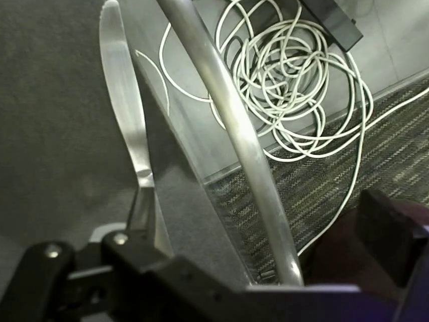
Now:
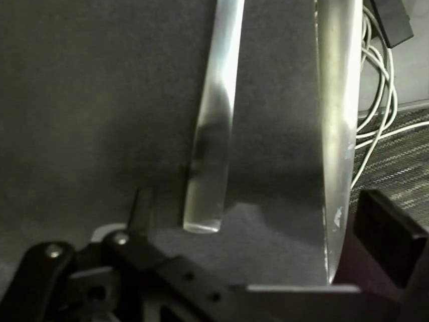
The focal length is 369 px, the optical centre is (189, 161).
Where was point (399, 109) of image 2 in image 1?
[375, 98]
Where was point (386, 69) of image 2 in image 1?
[350, 68]
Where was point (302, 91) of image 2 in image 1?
[212, 225]
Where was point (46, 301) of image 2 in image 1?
on the gripper
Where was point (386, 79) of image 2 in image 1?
[353, 76]
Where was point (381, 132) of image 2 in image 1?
[365, 123]
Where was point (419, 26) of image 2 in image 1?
[367, 24]
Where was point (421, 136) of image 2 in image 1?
[404, 116]
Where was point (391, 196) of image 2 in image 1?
[395, 178]
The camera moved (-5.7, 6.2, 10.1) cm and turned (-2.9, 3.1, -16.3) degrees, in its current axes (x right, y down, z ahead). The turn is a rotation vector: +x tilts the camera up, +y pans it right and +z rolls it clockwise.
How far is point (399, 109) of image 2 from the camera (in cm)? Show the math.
Match in image 1: (375, 98)
Lens distortion: small
Corrected for the turn = (375, 98) rotated by (2.9, -3.1, 16.3) degrees = (364, 132)
Disparity in x = 364 - 399 = -35 px
Pixels from centre = 364 - 189 = 175 px
Depth = (focal length × move right - pixels from centre × move ahead) / disparity = (369 × (-5.7) - 175 × 10.1) / (-35) = (-2103.3 - 1767.5) / (-35) = -3870.8 / (-35) = 110.6 cm
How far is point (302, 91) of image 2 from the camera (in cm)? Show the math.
Match in image 1: (212, 225)
Lens distortion: small
Corrected for the turn = (212, 225) rotated by (2.9, -3.1, 16.3) degrees = (176, 207)
Disparity in x = 176 - 302 = -126 px
Pixels from centre = 176 - 189 = -13 px
Depth = (focal length × move right - pixels from centre × move ahead) / disparity = (369 × (-5.7) - (-13) × 10.1) / (-126) = (-2103.3 - (-131.3)) / (-126) = -1972 / (-126) = 15.7 cm
